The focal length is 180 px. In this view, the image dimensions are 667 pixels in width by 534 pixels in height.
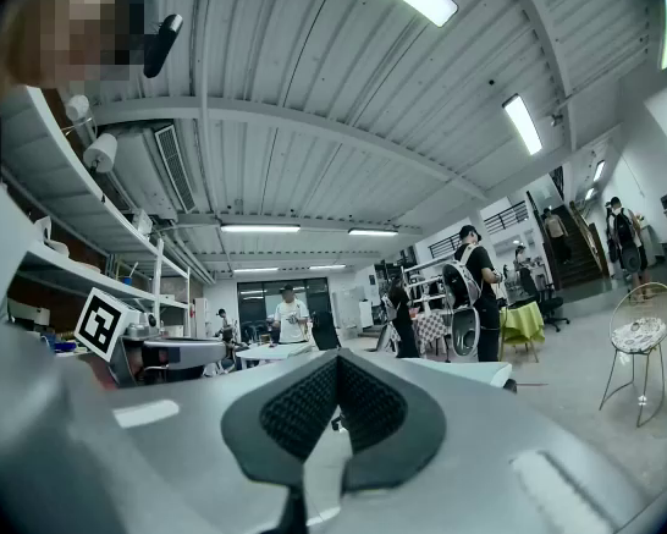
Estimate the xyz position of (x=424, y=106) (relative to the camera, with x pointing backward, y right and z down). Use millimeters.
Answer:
(-1406, 940, -1658)

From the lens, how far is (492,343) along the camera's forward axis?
1375mm

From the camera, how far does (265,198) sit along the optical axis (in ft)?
8.63

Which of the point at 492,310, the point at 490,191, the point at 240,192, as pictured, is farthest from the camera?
the point at 490,191

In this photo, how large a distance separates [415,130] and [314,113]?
1.18 m

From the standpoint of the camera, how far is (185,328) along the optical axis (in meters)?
2.12

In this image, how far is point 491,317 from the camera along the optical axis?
1376 mm

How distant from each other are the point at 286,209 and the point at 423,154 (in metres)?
2.30

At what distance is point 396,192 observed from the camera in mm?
2969

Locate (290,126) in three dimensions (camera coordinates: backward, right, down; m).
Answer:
(-1.354, -0.390, -1.232)

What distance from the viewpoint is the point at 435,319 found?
2.94m

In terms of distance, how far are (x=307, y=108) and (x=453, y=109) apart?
1.58 meters

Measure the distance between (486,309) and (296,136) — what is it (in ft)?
8.46

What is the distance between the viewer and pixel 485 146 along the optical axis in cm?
187.0

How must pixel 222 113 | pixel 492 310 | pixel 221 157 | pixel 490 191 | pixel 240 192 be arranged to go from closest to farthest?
pixel 222 113 < pixel 492 310 < pixel 221 157 < pixel 240 192 < pixel 490 191

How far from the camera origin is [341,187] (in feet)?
8.80

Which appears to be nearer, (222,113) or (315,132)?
(222,113)

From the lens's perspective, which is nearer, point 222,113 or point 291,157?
point 222,113

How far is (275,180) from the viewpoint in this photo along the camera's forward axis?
2.29 metres

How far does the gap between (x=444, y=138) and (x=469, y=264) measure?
163.8cm

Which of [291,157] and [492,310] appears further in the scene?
[291,157]

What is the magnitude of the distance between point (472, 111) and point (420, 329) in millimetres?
3143

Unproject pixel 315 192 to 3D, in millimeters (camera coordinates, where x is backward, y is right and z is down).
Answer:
(-2695, -277, -1145)
